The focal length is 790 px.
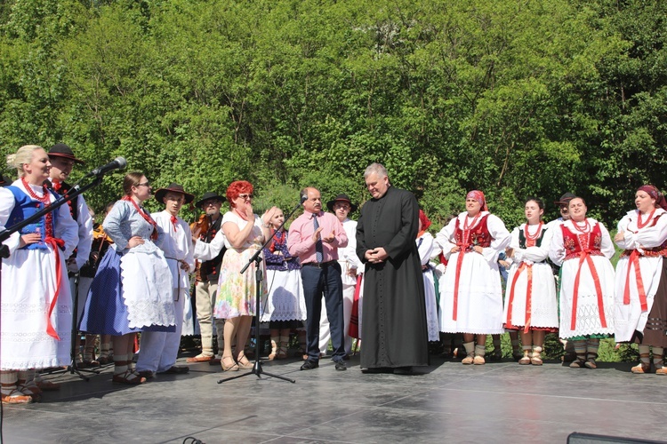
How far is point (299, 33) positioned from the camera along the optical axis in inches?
1074

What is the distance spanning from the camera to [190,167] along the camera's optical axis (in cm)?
2453

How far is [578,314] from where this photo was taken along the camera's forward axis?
8789 millimetres

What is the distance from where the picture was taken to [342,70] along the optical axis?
27.1 meters

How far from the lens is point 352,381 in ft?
25.6

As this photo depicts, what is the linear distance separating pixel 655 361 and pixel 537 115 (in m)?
20.5

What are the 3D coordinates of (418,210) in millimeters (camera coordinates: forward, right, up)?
(8648, 932, 122)

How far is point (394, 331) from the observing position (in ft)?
27.8

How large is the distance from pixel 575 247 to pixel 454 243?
1.39 meters

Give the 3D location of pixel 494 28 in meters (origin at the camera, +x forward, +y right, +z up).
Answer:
(27.08, 5.52, 6.65)

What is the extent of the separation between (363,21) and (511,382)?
74.1 ft

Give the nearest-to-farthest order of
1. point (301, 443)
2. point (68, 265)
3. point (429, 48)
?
point (301, 443), point (68, 265), point (429, 48)

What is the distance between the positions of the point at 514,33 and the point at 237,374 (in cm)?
2190

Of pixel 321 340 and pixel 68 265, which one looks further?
pixel 321 340

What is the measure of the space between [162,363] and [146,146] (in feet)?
64.1

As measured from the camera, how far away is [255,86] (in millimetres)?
26594

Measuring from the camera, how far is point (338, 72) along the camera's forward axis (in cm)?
2652

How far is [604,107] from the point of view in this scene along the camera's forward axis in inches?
1130

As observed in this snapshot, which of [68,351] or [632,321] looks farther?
[632,321]

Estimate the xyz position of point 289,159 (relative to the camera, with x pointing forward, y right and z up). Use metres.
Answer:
(28.05, -1.57, 2.23)

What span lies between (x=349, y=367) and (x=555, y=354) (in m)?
3.62

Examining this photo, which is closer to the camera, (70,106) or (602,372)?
(602,372)

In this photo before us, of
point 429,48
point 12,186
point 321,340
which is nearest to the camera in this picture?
point 12,186
